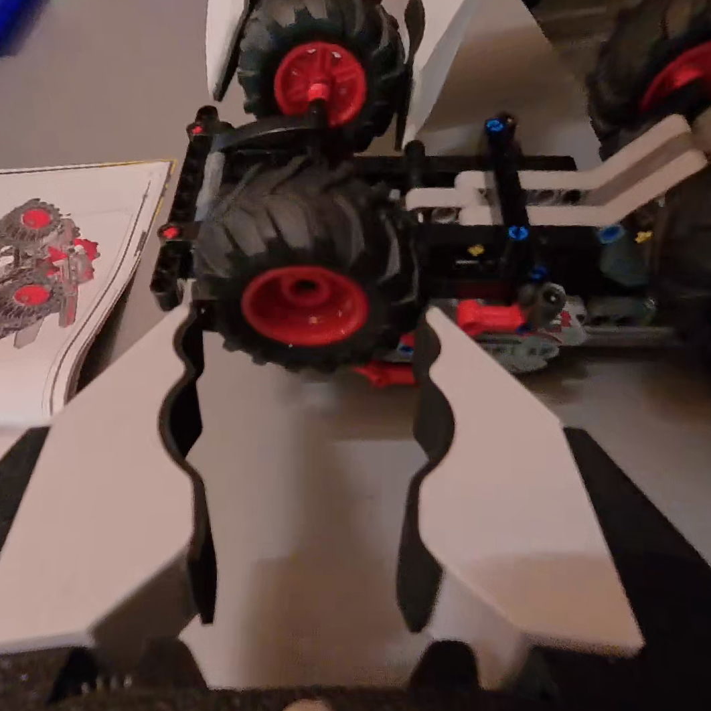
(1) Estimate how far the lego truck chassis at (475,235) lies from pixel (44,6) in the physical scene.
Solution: A string stretched from pixel (44,6) to the lego truck chassis at (475,235) would measure 21.4 inches.
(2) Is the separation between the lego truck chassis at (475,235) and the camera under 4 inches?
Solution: no
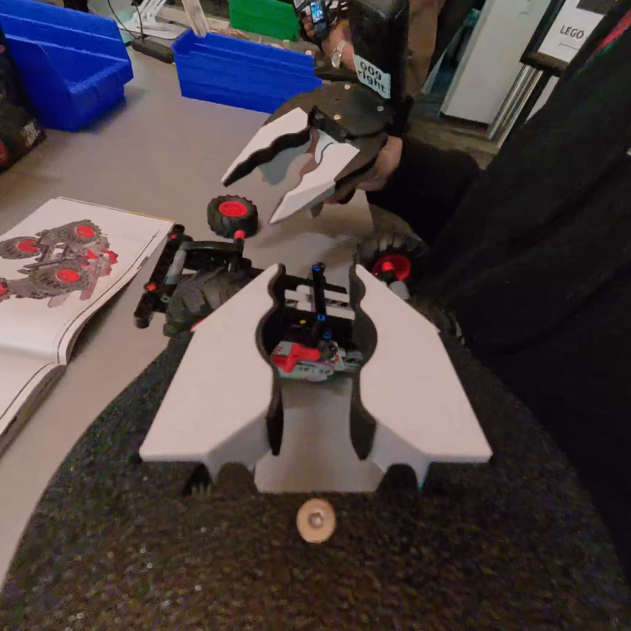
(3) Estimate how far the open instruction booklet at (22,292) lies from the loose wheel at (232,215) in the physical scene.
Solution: A string stretched from the loose wheel at (232,215) to the open instruction booklet at (22,292) would measure 7.5 inches.
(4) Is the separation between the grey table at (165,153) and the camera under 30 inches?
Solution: yes
